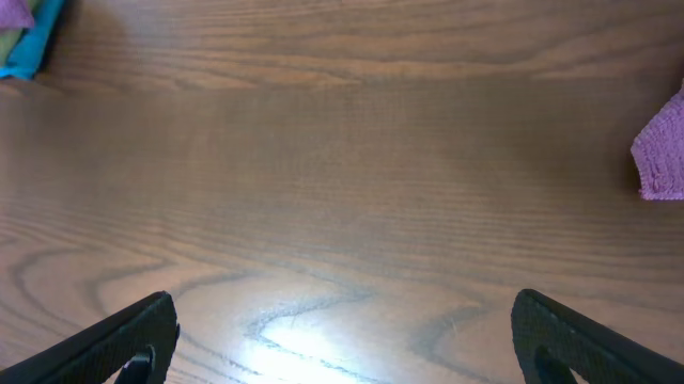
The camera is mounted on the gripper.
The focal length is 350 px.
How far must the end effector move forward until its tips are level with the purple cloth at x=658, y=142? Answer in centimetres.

15.2cm more.

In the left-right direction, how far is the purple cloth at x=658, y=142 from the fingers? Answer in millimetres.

Roughly 213mm to the right for the purple cloth at x=658, y=142.

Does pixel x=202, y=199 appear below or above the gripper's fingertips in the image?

Pixel x=202, y=199 appears above the gripper's fingertips in the image.

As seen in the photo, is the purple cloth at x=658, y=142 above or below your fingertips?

In the photo, the purple cloth at x=658, y=142 is above the fingertips.

